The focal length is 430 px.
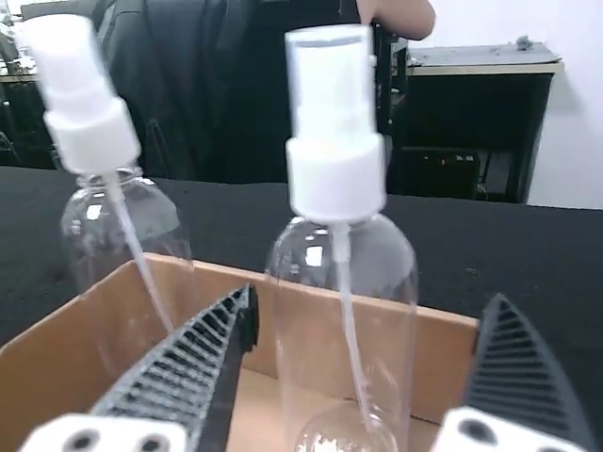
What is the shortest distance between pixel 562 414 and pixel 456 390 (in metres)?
0.078

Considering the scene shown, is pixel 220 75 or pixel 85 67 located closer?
pixel 85 67

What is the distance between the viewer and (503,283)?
22.4cm

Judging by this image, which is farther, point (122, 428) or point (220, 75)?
point (220, 75)

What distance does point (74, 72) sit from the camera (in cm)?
11.4

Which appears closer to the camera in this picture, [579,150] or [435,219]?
[435,219]

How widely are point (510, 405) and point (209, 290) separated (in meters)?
0.123

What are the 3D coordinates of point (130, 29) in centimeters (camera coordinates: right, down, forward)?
(-20.0, -23.2, 51.9)

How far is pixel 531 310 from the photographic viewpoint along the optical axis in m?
0.207

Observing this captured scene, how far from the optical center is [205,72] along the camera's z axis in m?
0.549

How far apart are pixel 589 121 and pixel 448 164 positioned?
0.462 metres

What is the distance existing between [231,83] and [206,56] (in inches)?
1.72

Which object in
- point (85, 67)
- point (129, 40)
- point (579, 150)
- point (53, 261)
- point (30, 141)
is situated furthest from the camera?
point (30, 141)

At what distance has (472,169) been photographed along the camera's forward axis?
1.511 m

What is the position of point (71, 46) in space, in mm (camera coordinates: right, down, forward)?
(-58, -45, 111)

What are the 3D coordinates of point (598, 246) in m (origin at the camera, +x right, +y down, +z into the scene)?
(0.176, 0.015, 0.248)

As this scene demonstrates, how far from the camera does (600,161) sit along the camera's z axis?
55.96 inches

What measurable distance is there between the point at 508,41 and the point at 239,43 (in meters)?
1.418

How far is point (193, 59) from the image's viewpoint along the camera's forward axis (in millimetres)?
538

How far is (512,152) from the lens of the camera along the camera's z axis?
1570 millimetres

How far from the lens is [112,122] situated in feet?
0.410

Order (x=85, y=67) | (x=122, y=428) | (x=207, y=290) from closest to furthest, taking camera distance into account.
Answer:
(x=122, y=428)
(x=85, y=67)
(x=207, y=290)

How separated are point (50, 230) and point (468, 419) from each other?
31.7cm
